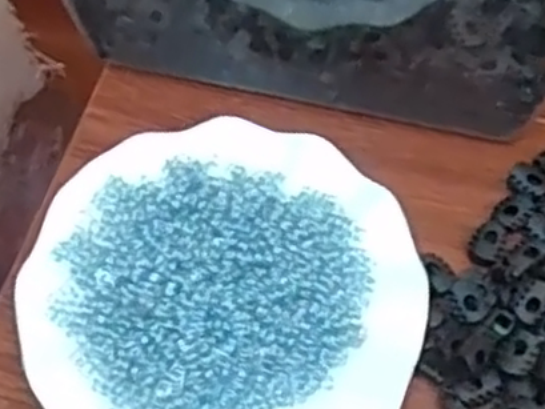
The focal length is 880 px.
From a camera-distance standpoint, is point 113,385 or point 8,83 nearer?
point 113,385

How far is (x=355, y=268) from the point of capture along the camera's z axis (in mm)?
418

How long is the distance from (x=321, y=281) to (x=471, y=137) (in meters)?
0.130

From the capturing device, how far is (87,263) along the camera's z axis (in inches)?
16.55

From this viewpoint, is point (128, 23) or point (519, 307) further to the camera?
point (128, 23)

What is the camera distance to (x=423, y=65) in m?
0.440

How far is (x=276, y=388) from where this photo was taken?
1.298 feet

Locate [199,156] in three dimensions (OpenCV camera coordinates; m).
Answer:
(-0.038, -0.025, 0.449)

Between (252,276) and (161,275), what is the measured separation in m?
0.042

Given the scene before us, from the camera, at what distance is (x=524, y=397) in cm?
39.3

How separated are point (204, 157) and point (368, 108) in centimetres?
9.3

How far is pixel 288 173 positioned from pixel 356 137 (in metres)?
0.056

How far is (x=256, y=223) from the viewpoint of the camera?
16.55 inches

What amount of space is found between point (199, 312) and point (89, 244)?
6.7 cm

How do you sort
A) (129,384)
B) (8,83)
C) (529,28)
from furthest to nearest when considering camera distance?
1. (8,83)
2. (529,28)
3. (129,384)

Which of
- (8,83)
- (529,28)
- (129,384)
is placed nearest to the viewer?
(129,384)

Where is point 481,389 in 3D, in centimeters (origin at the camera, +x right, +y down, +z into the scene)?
(9.5, 8.4, 40.1)

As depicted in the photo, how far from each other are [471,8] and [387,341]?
6.71 inches

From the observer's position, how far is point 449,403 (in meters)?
0.403

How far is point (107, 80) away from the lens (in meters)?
0.503

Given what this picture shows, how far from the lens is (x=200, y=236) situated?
417mm

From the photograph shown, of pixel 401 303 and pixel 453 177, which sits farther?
pixel 453 177

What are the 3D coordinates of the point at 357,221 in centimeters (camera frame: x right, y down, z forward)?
(4.2, 0.9, 43.2)
